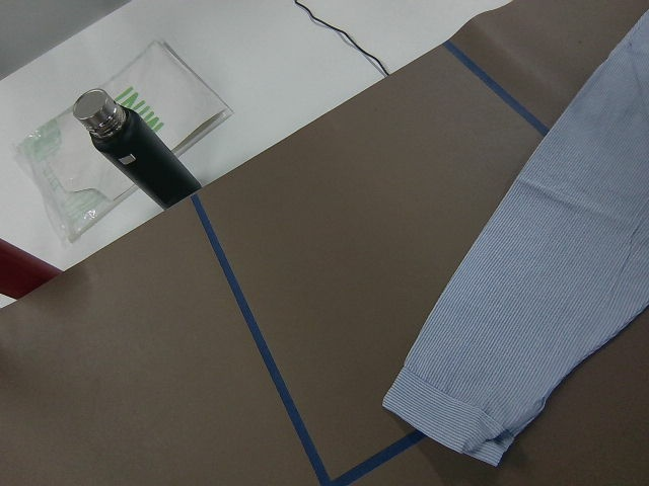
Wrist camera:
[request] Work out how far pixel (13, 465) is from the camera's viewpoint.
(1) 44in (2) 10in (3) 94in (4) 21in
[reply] (4)
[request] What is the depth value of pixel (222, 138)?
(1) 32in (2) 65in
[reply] (1)
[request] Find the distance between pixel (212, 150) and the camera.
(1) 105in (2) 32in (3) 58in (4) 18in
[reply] (2)
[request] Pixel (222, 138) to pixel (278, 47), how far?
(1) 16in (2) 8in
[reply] (2)
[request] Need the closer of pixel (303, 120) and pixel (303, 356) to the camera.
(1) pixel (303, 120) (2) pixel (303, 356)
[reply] (2)
